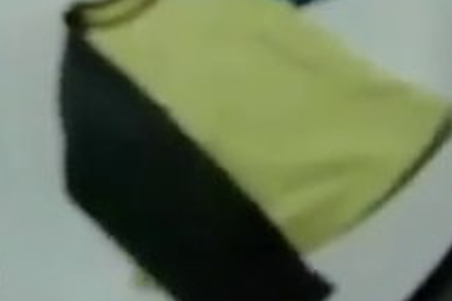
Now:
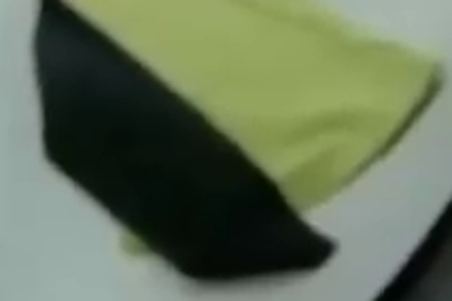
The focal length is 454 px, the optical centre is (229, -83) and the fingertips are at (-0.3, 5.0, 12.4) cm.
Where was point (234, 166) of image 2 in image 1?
[240, 209]
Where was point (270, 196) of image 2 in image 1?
[273, 239]
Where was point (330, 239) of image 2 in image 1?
[330, 281]
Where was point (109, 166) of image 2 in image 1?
[123, 204]
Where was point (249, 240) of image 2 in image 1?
[251, 280]
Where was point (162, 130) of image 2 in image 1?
[174, 172]
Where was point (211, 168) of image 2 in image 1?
[218, 210]
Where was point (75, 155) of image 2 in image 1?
[92, 192]
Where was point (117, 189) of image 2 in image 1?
[129, 226]
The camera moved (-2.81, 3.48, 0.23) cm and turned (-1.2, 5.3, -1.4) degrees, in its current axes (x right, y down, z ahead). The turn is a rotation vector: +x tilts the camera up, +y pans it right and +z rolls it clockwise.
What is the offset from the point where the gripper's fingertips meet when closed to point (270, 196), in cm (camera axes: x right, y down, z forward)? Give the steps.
Same point in image 1: (273, 239)
Lens distortion: large, but it mostly cancels out here
Without the rotation = (273, 239) rotated by (1.2, -5.3, 1.4) degrees = (223, 224)
Parallax in x = 223 - 270 = -47 px
Pixels from centre = 223 - 229 = -6 px
Depth = (focal length * move right - pixels from centre * move ahead) / parallax = (454 * (-2.81) - (-6) * 0.23) / (-47) = (-1275.74 - (-1.38)) / (-47) = -1274.36 / (-47) = 27.1 cm
Right of the camera: about 2.9 cm
Down from the camera: about 19.4 cm
Offset = (right, down, depth) - fingertips = (2.9, 19.4, 27.1) - (-0.3, 5.0, 12.4) = (3.2, 14.4, 14.7) cm
If I closed now, would that point be between the fingertips? no
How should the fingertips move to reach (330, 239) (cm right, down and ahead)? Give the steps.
Same point in image 1: (330, 281)
Lens distortion: large, but it mostly cancels out here
Without the rotation = (330, 281) rotated by (1.2, -5.3, 1.4) degrees = (277, 262)
Parallax in x = 277 - 330 = -53 px
Pixels from centre = 277 - 229 = 48 px
Depth = (focal length * move right - pixels from centre * move ahead) / parallax = (454 * (-2.81) - 48 * 0.23) / (-53) = (-1275.74 - 11.04) / (-53) = -1286.78 / (-53) = 24.3 cm
Right of the camera: about 6.9 cm
Down from the camera: about 21.8 cm
Offset = (right, down, depth) - fingertips = (6.9, 21.8, 24.3) - (-0.3, 5.0, 12.4) = (7.2, 16.8, 11.9) cm
If I closed now, would that point be between the fingertips? no
